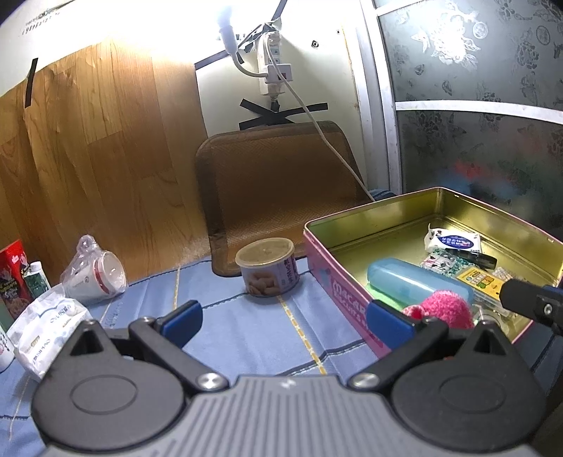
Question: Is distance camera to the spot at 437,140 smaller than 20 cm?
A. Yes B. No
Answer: B

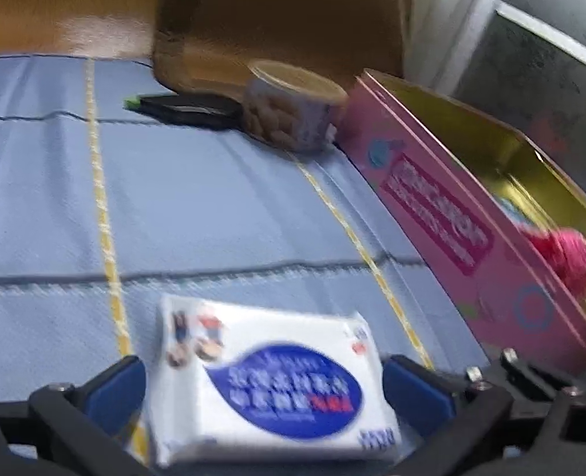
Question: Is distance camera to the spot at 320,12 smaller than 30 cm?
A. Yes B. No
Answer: B

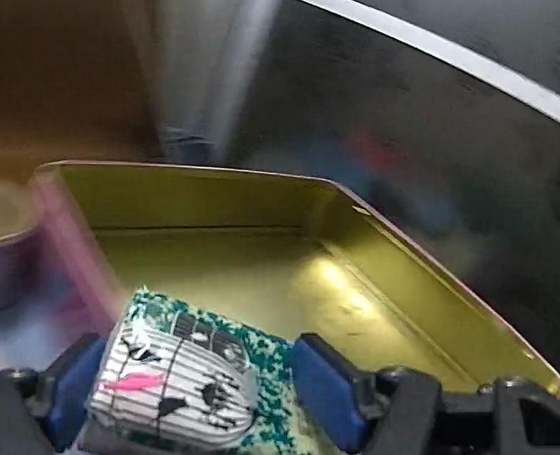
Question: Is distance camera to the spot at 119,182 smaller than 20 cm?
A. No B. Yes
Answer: A

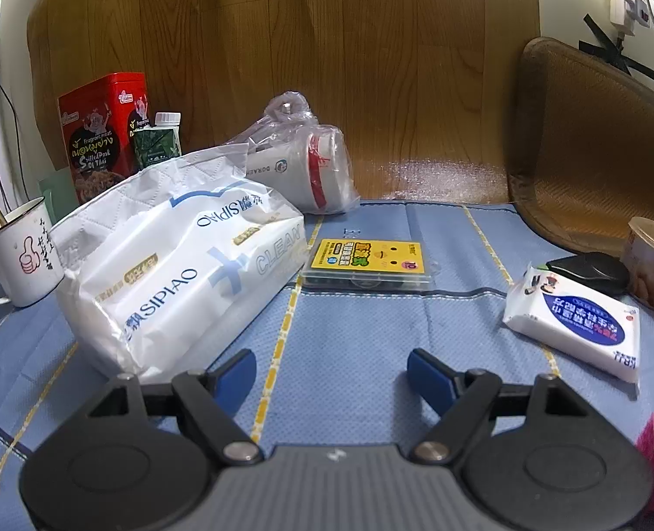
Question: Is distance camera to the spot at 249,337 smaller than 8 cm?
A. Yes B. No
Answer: B

